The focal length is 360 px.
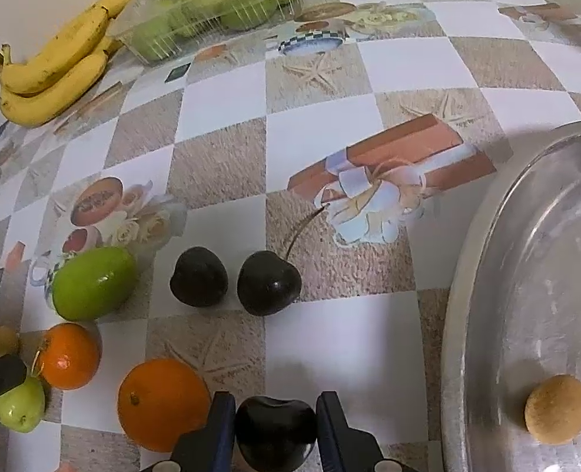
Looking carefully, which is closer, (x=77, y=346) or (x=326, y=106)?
(x=77, y=346)

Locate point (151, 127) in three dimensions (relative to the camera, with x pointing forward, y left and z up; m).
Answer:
(0.252, 0.102, 0.086)

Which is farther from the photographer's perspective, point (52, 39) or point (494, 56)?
point (52, 39)

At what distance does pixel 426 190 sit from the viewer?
16.3 cm

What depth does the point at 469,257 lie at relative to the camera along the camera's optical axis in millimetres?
111

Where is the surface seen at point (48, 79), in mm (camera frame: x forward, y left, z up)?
(317, 265, 195)

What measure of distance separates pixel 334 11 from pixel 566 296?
271 mm

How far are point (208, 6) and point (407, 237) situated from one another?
26.1 centimetres

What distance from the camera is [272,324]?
15.4 centimetres

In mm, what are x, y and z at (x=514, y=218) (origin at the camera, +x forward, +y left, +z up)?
(121, -86, 11)

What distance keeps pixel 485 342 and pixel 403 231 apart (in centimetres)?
6.3

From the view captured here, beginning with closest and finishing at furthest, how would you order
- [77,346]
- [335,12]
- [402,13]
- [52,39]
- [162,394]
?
[162,394] < [77,346] < [402,13] < [335,12] < [52,39]

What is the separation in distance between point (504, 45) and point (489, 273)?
196mm

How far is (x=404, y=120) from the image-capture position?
0.186 metres

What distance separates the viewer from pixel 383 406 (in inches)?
4.89

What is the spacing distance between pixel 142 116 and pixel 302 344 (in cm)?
22.3

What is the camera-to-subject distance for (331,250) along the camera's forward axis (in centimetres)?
16.2

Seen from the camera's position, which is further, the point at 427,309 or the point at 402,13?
the point at 402,13

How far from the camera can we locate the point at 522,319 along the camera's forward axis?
12.0cm

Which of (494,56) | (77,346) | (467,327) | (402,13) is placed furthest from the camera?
(402,13)

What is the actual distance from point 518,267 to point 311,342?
9.3 centimetres

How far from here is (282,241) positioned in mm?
172

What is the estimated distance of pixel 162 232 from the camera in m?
0.198
